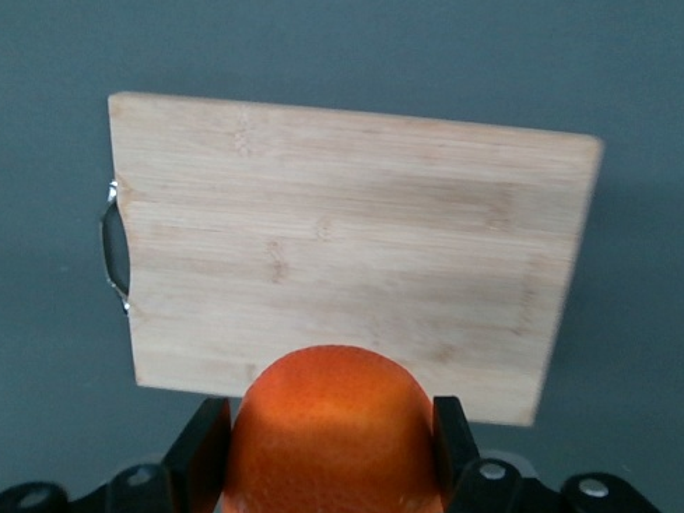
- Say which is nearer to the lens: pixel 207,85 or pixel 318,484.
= pixel 318,484
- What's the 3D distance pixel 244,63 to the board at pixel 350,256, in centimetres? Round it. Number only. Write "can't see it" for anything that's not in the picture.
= 15
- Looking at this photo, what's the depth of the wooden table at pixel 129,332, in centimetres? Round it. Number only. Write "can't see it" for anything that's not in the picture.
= can't see it
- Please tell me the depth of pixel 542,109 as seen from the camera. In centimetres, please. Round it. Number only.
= 36
